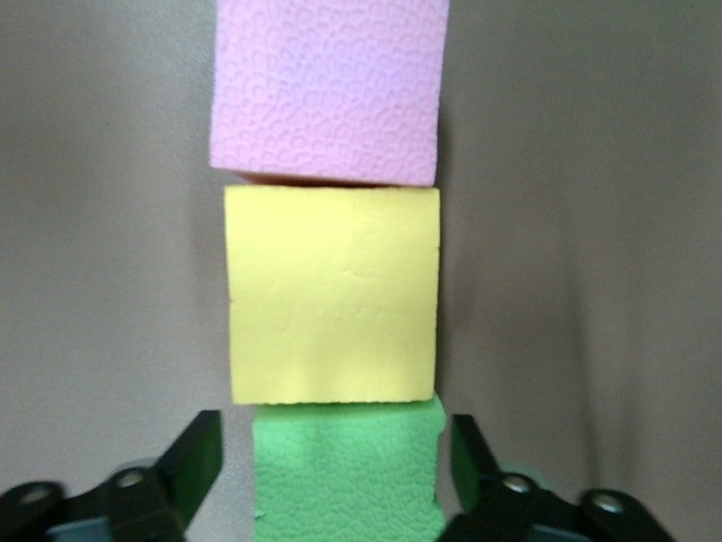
The green block lies at roughly 12.9 cm from the camera.
